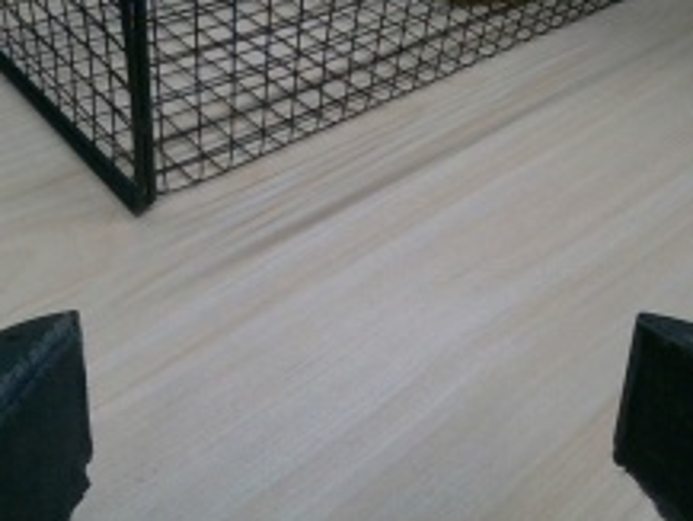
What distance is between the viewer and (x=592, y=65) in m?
0.334

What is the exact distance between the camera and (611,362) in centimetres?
21.0

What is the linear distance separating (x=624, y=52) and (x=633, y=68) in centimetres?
1.5

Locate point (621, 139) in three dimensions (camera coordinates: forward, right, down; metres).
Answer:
(0.293, 0.111, -0.049)

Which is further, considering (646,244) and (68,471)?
(646,244)

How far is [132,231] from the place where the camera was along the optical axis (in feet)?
0.736

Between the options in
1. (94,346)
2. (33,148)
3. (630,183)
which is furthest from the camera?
(630,183)

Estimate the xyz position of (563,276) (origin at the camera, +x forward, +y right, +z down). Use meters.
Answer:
(0.233, 0.070, 0.006)

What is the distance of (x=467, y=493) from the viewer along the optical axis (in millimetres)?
174

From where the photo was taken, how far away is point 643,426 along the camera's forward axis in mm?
97

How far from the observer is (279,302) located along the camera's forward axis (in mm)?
211

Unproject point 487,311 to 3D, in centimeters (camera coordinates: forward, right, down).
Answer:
(21.8, 4.3, 1.6)

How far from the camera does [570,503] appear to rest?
0.175 m

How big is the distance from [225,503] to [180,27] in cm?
23.1

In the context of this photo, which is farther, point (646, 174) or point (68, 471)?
point (646, 174)

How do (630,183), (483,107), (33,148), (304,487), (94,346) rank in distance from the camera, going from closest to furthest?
(304,487), (94,346), (33,148), (630,183), (483,107)

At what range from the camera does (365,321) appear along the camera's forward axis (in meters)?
0.209

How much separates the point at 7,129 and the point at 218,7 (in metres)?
0.123

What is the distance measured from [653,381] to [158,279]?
0.153 meters

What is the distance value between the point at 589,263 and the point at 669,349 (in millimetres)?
153

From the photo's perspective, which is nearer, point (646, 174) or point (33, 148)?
point (33, 148)

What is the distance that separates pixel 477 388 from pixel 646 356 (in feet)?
0.341

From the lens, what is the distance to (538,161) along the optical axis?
0.907 feet
